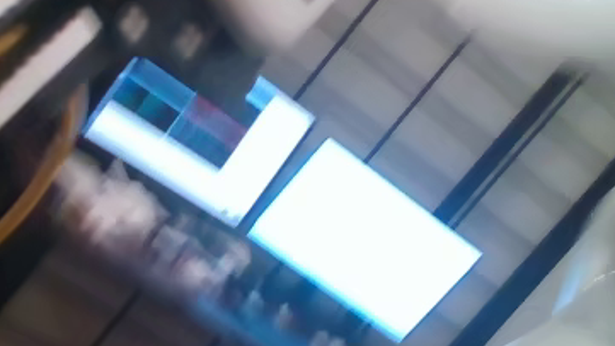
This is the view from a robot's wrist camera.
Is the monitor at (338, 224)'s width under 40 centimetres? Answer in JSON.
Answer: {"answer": true}
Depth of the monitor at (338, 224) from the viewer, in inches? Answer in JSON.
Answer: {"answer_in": 95.6}
